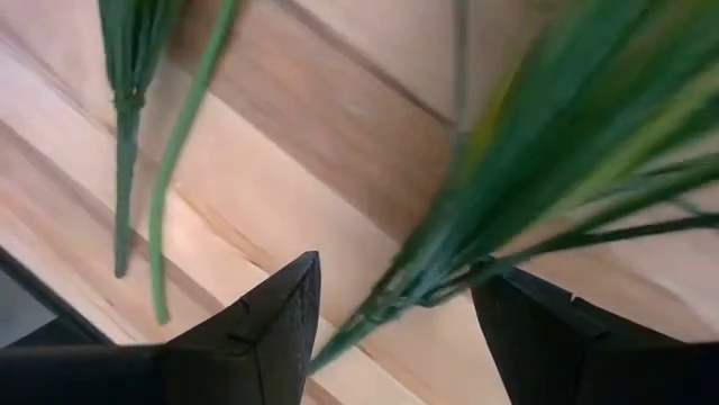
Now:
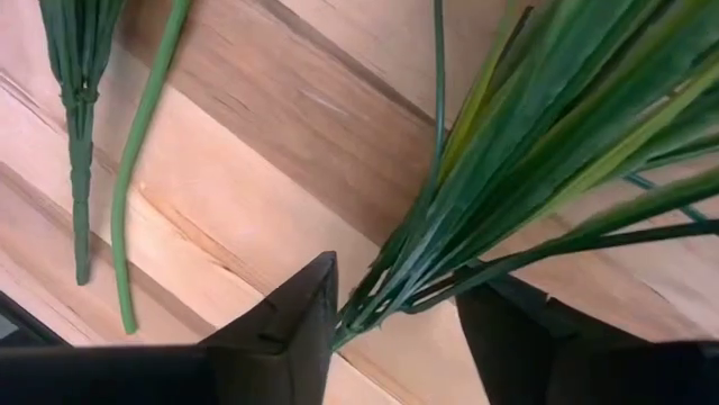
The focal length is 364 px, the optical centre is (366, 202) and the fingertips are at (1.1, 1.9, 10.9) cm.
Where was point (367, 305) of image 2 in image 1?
[386, 299]
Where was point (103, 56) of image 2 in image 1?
[154, 66]
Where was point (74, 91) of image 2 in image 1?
[125, 97]
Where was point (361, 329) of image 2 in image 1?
[381, 321]
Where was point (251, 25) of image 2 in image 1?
[286, 35]
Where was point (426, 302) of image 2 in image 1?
[443, 296]
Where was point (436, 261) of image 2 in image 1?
[452, 257]
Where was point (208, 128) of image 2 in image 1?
[243, 131]
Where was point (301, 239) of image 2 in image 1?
[325, 234]
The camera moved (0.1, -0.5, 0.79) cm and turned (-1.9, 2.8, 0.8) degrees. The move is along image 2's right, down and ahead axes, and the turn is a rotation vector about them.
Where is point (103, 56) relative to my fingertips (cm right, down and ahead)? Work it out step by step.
Match in image 1: (154, 66)
Lens distortion: small
Without the rotation = (154, 66) rotated by (1.9, -2.8, -0.8) degrees = (124, 51)
Disparity in x = 124 - 103 = 21 px
Pixels from centre = 124 - 366 = -242 px
Depth = (focal length * move right - pixels from centre * move ahead) / disparity = (364 * 0.1 - (-242) * 0.79) / 21 = (36.4 - (-191.18)) / 21 = 227.58 / 21 = 10.8 cm
Right of the camera = (x - centre x) * depth / focal length = (103 - 366) * 10.8 / 364 = -7.8 cm
Down from the camera = (y - centre y) * depth / focal length = (56 - 202) * 10.8 / 364 = -4.3 cm
From the fingertips = (right, down, depth) - fingertips = (-7.8, -4.3, 10.8) - (1.1, 1.9, 10.9) = (-8.9, -6.2, -0.1) cm
Would closing now pinch that exact spot? no
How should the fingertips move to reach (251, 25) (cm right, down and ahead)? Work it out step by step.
Match in image 1: (286, 35)
Lens distortion: small
Without the rotation = (286, 35) rotated by (1.9, -2.8, -0.8) degrees = (263, 19)
Disparity in x = 263 - 251 = 12 px
Pixels from centre = 263 - 366 = -103 px
Depth = (focal length * move right - pixels from centre * move ahead) / disparity = (364 * 0.1 - (-103) * 0.79) / 12 = (36.4 - (-81.37)) / 12 = 117.77 / 12 = 9.8 cm
Right of the camera = (x - centre x) * depth / focal length = (251 - 366) * 9.8 / 364 = -3.1 cm
Down from the camera = (y - centre y) * depth / focal length = (25 - 202) * 9.8 / 364 = -4.8 cm
From the fingertips = (right, down, depth) - fingertips = (-3.1, -4.8, 9.8) - (1.1, 1.9, 10.9) = (-4.2, -6.7, -1.1) cm
Would closing now pinch that exact spot? no
